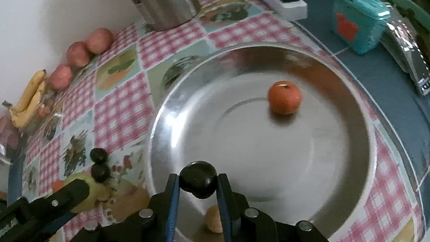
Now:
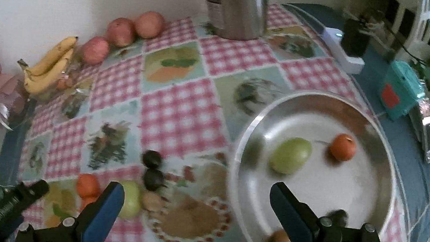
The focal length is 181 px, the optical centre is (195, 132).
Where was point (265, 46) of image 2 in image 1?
[196, 25]
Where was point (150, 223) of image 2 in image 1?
[105, 213]
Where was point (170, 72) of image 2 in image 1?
[114, 77]
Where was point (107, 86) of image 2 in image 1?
[72, 104]
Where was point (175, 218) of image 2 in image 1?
[121, 205]
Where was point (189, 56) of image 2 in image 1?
[129, 57]
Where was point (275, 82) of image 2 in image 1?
[201, 54]
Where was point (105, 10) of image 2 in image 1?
[62, 40]
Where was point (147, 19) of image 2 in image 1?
[94, 37]
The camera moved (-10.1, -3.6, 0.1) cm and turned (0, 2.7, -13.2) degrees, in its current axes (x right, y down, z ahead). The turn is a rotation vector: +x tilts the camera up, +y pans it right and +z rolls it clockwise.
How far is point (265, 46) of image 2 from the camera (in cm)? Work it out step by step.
Same point in image 1: (196, 25)
Lens distortion: too large to triangulate
Depth by eye ≈ 30.1 cm
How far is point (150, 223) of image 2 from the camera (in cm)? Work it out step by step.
Same point in image 1: (105, 213)
Lens distortion: too large to triangulate
Depth by eye ≈ 20.5 cm
